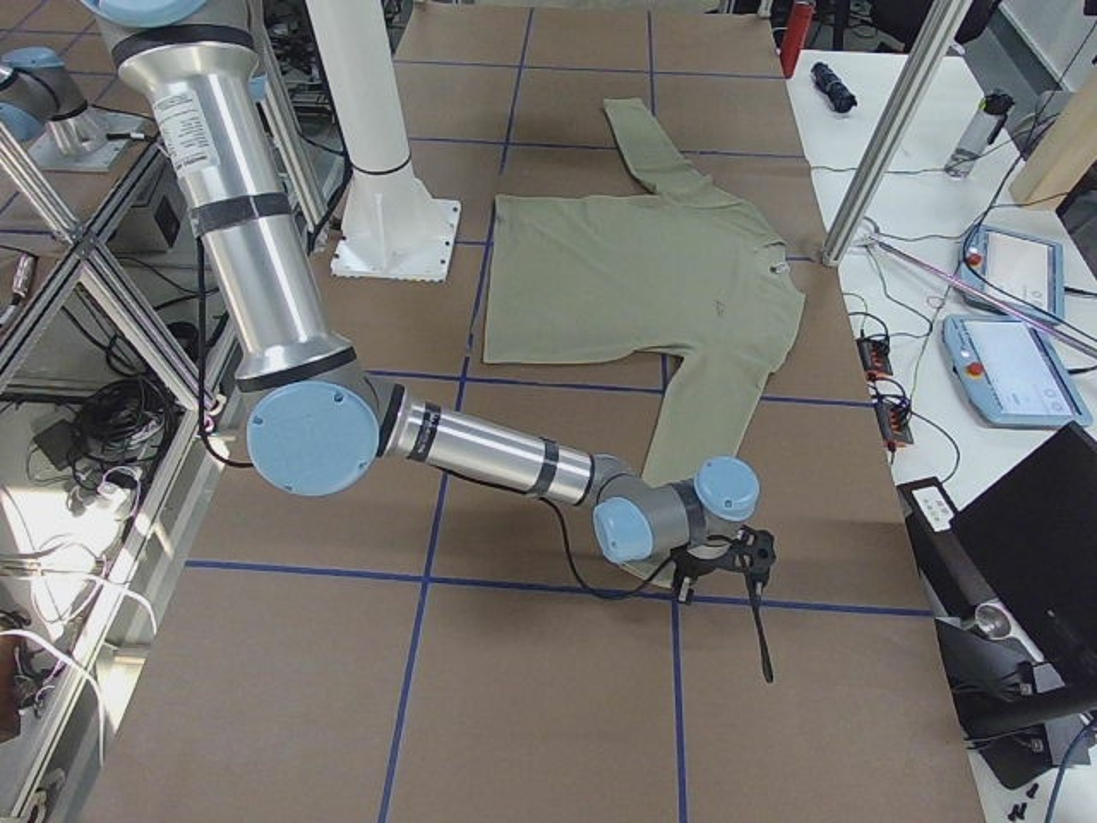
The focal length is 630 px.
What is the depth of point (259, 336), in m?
0.591
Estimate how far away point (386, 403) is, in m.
0.756
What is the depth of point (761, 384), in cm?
123.9
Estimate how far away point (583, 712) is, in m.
0.910
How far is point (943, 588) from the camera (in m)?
1.087
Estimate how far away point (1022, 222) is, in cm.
169.4
